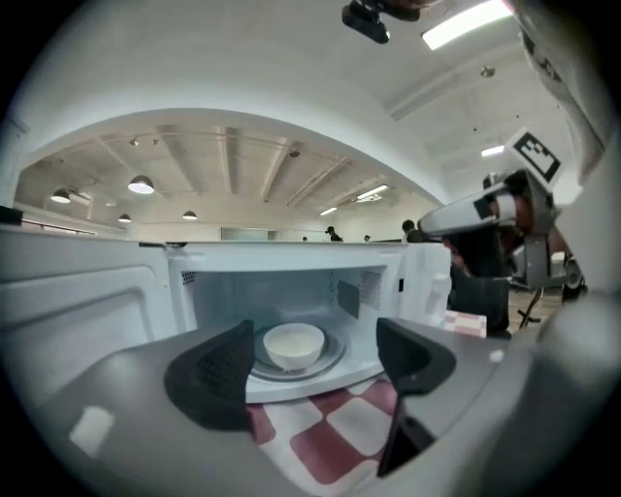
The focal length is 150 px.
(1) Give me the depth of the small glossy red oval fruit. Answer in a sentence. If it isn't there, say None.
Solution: None
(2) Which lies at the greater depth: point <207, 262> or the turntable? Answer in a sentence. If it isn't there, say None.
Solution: Ranking point <207, 262> and the turntable by depth, the farther comes out as the turntable.
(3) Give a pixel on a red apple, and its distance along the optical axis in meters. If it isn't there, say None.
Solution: None
